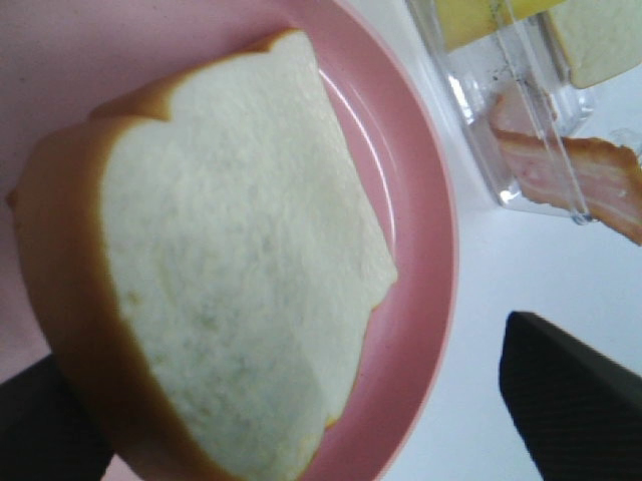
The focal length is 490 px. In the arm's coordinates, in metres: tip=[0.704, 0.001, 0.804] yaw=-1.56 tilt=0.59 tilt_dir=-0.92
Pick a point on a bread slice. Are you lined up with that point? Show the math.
Bread slice: at (598, 34)
Where the gripper would land: (221, 296)
Error right in the picture ≈ 0.208 m
Error up in the picture ≈ 0.131 m
Picture right, in the arm's axes = (cos(yaw), sin(yaw)) = (cos(-1.56), sin(-1.56)) = (0.011, -1.000)
Picture up, in the arm's axes = (-sin(yaw), cos(yaw)) = (1.000, 0.011)
Move = error right × picture right + error up × picture up = 0.208 × (0.011, -1.000) + 0.131 × (1.000, 0.011) = (0.133, -0.207) m
Target = tip + move = (0.704, 0.001) + (0.133, -0.207) = (0.837, -0.206) m
Distance to move = √(0.133² + (-0.207)²) = 0.246 m
Lined up (within 0.02 m)? 0.246 ≥ 0.02, so no
